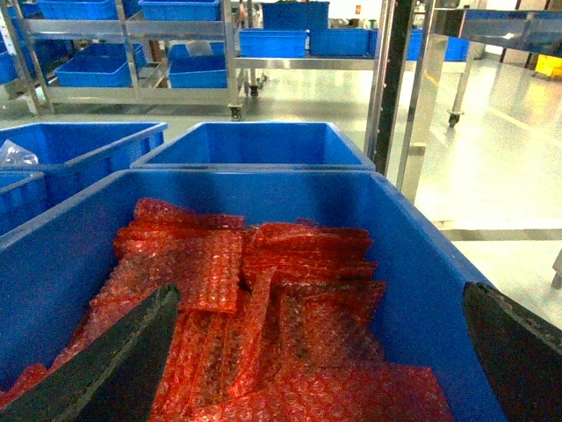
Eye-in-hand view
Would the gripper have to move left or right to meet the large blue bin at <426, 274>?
right
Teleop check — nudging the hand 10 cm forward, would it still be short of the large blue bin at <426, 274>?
yep
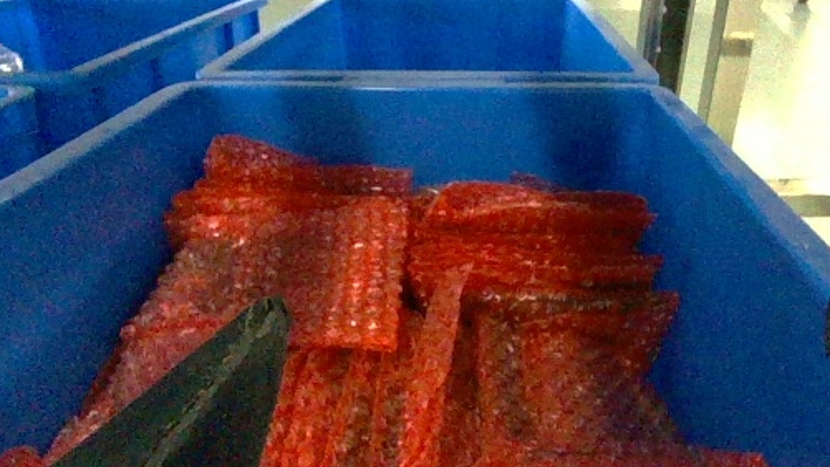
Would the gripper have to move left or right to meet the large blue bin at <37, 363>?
left
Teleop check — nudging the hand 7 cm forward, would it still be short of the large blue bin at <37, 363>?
yep
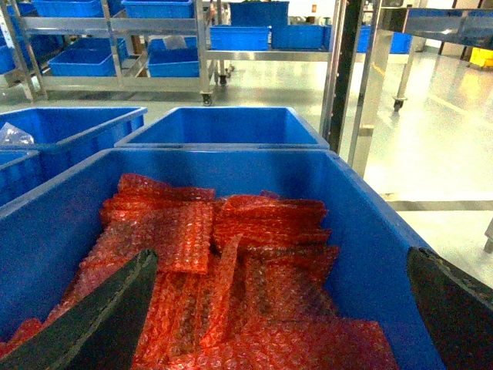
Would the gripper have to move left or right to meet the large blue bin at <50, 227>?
left
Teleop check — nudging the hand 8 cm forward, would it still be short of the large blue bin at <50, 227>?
yep
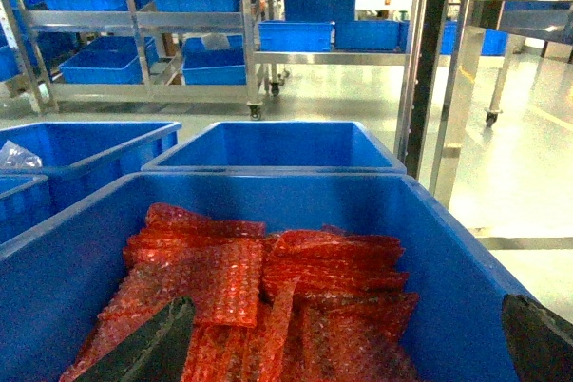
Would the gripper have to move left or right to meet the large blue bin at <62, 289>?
left
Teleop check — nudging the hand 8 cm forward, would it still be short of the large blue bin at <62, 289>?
yep
